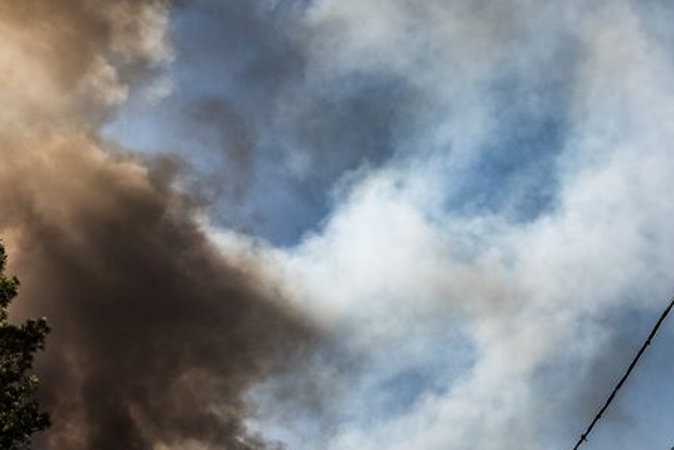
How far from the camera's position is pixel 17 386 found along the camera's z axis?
17774 millimetres

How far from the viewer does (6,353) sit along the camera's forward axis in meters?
18.6

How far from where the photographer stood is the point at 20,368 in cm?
1889

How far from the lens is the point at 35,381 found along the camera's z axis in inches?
727
